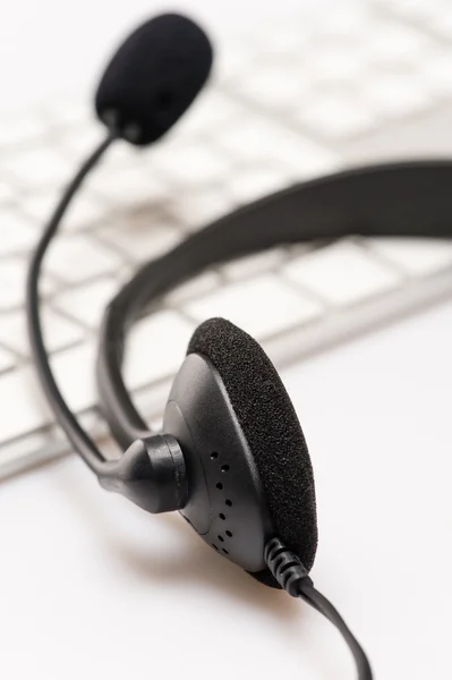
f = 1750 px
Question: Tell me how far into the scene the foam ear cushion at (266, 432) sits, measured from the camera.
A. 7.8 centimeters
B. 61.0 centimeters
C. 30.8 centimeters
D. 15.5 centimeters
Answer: C. 30.8 centimeters

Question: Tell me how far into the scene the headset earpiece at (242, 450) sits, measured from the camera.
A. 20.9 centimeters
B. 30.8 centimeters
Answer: B. 30.8 centimeters

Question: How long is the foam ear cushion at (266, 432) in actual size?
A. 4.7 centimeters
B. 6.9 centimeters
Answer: A. 4.7 centimeters

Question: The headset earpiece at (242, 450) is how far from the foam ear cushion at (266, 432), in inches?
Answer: 0.2 inches.

